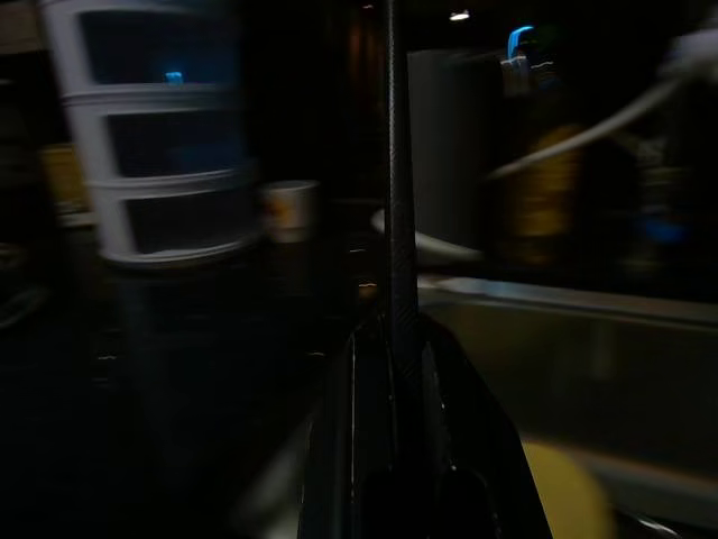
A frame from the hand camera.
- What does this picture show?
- It shows a dim, motion-blurred view past a black gripper towards a dark surface with a white drawer unit, a cup and other items on it.
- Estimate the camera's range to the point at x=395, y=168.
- ~9.8cm.
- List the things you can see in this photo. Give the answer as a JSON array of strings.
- ["white drawer unit with dark drawer fronts", "white cup with a coloured design", "dark grey cylinder", "curved pale tube-like object", "black gripper", "dark shiny surface", "yellow rounded object"]
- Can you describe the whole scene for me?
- This is a dark, blurry view over a shiny black surface, with a black gripper reaching in from the bottom. A white unit with dark drawer fronts stands on the left beside a small cup, and a dark grey cylinder is behind the gripper. On the right are a pale curved shape, some dim cluttered items and the rim of what may be a basin or tray, with something yellow near the bottom.
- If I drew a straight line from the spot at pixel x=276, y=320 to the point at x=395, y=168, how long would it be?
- ~33.1cm.
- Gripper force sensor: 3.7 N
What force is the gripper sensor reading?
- 3.7 N
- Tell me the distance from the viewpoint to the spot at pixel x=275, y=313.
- ~42.4cm.
